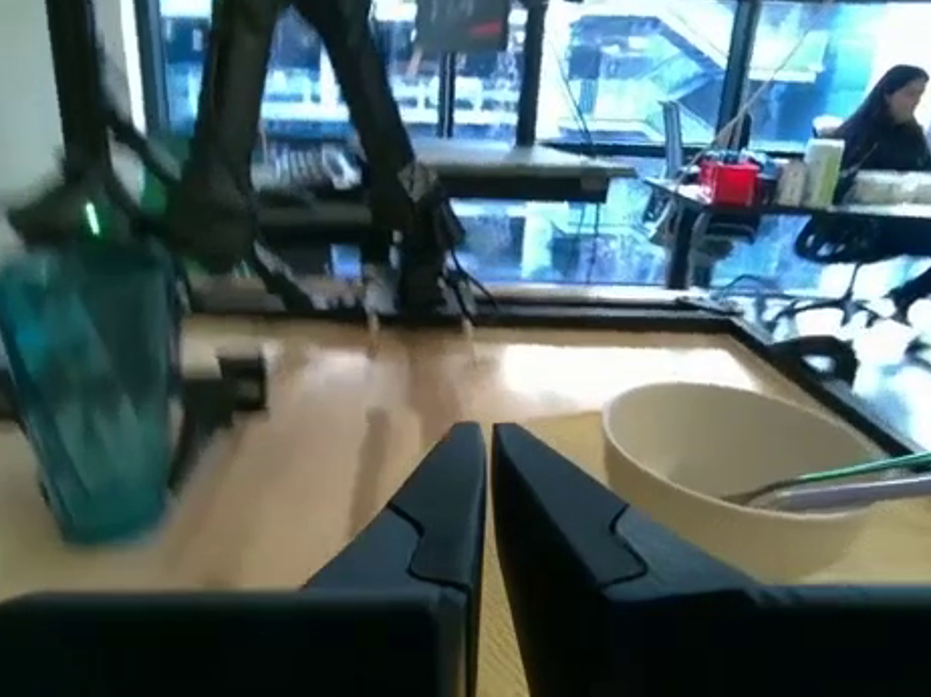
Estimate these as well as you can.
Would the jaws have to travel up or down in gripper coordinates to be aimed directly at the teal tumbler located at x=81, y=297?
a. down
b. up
a.
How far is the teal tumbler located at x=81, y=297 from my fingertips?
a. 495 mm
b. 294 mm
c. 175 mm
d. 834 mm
b.
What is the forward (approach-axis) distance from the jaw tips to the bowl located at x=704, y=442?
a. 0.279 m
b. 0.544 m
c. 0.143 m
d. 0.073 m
a.
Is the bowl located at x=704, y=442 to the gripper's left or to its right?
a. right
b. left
a.
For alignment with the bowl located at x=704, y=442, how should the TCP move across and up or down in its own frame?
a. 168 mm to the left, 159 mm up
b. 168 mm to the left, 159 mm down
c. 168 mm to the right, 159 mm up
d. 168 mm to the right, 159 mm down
d.
